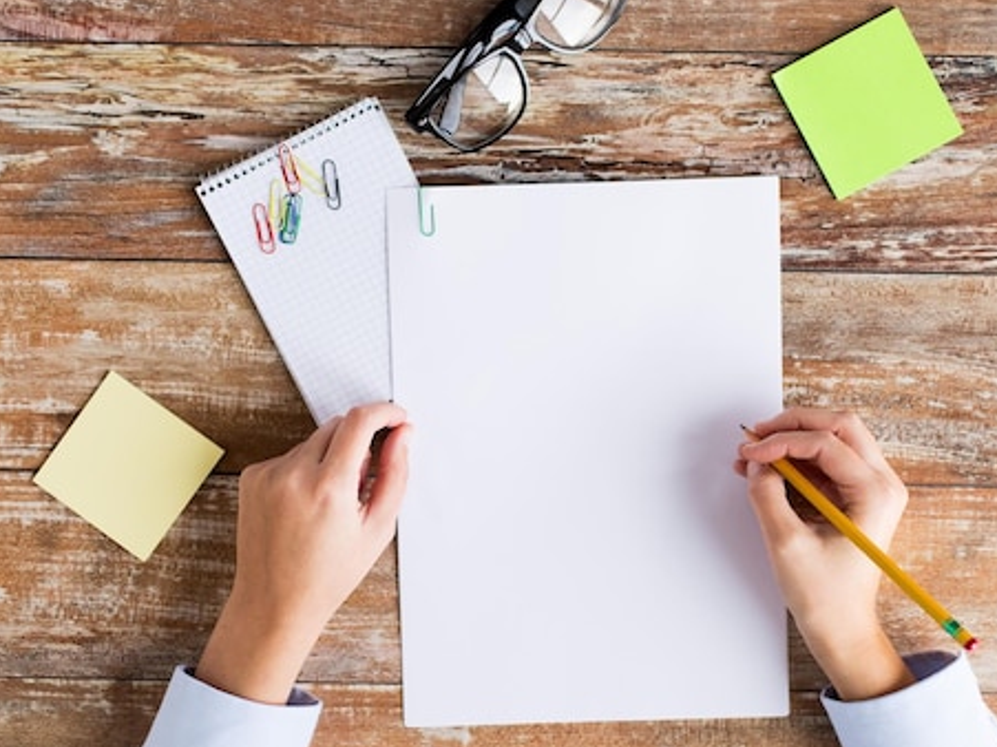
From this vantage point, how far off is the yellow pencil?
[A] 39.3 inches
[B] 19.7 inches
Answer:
A
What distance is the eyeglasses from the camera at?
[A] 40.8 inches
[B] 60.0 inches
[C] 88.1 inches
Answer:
A
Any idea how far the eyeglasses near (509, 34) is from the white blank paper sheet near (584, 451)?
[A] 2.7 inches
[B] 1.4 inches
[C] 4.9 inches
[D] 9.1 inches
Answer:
D
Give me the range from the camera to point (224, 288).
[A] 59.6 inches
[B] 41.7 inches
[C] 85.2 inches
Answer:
B
